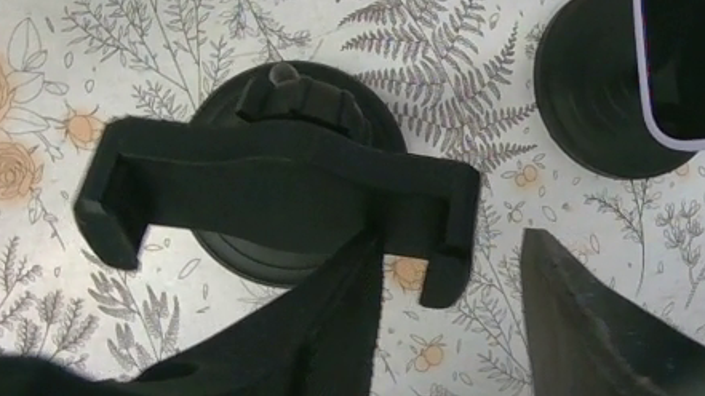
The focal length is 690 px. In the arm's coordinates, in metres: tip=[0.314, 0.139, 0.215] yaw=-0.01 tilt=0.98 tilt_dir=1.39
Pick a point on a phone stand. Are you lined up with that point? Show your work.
Phone stand: at (587, 98)
Spot straight below the gripper: (452, 246)
Error right in the picture ≈ 0.122 m
Error up in the picture ≈ 0.070 m
Picture right, in the arm's axes = (cos(yaw), sin(yaw)) = (cos(-0.01), sin(-0.01)) = (1.000, -0.010)
Picture up, in the arm's axes = (-sin(yaw), cos(yaw)) = (0.010, 1.000)
Move = error right × picture right + error up × picture up = 0.122 × (1.000, -0.010) + 0.070 × (0.010, 1.000) = (0.123, 0.069) m
Target = tip + move = (0.314, 0.139) + (0.123, 0.069) = (0.437, 0.208) m
Length of the move = √(0.123² + 0.069²) = 0.141 m
Lined up (within 0.02 m)? 0.141 ≥ 0.02, so no
